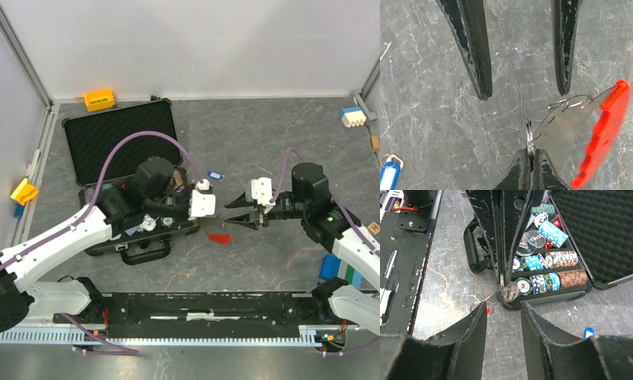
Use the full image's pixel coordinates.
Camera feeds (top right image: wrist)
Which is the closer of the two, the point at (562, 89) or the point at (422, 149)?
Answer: the point at (562, 89)
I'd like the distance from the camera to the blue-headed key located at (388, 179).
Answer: 15.7 inches
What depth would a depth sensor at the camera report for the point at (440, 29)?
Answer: 17.3 inches
